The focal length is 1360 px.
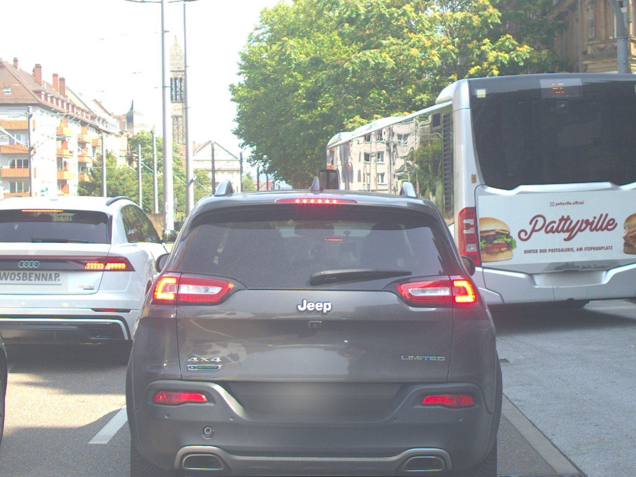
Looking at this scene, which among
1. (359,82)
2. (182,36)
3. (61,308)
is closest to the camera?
(61,308)

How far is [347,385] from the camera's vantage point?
6146 millimetres

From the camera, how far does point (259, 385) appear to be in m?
6.10

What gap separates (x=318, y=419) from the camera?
607cm

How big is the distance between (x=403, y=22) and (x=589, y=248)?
4895 centimetres

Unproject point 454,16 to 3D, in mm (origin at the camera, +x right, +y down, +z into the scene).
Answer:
(6298, -10141, 62627)

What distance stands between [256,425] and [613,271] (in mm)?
10210

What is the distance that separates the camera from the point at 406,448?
6.07 meters

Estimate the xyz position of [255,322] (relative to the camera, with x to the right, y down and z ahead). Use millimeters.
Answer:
(-278, 373, 6086)

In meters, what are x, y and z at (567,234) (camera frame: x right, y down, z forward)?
(2.86, -0.04, 15.56)

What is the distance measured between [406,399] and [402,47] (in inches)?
2234

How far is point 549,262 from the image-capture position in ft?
51.0

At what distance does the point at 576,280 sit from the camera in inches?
615

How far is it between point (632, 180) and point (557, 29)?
54279 mm

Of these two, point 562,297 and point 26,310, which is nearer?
point 26,310

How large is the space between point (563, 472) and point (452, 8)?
190ft

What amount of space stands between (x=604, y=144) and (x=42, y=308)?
22.6 ft

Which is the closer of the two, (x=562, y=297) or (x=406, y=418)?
(x=406, y=418)

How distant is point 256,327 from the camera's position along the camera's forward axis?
6116 mm

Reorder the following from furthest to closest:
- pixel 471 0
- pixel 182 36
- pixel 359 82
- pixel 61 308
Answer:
1. pixel 471 0
2. pixel 359 82
3. pixel 182 36
4. pixel 61 308

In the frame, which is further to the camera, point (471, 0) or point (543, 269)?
point (471, 0)

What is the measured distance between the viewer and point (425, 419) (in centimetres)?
608

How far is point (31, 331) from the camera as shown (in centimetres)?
1251
